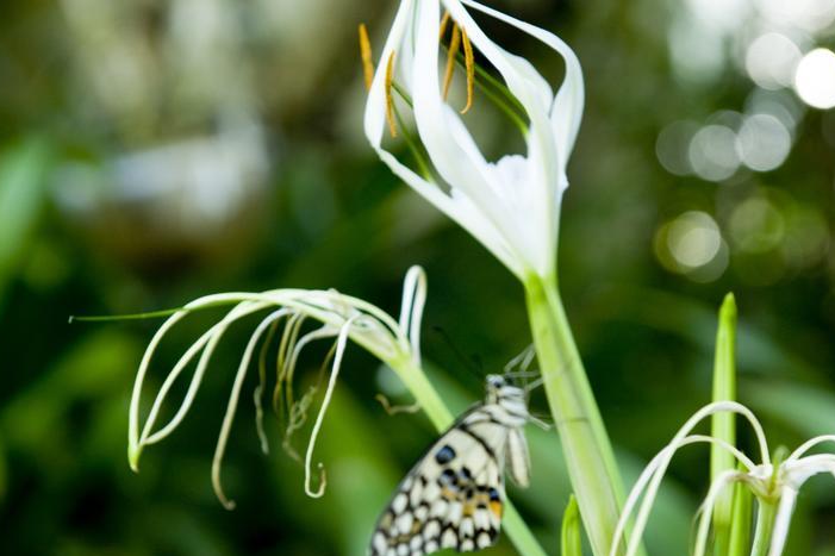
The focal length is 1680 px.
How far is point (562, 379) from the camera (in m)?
0.354
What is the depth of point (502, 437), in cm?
38.2
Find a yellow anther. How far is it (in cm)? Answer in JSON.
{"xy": [452, 58], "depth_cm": 34.9}
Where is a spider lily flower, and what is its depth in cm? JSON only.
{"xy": [761, 555], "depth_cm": 32.8}
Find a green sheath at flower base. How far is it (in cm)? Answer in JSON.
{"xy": [724, 461], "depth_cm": 36.0}
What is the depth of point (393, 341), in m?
0.375
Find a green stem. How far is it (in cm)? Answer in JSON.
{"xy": [602, 500], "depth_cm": 34.9}
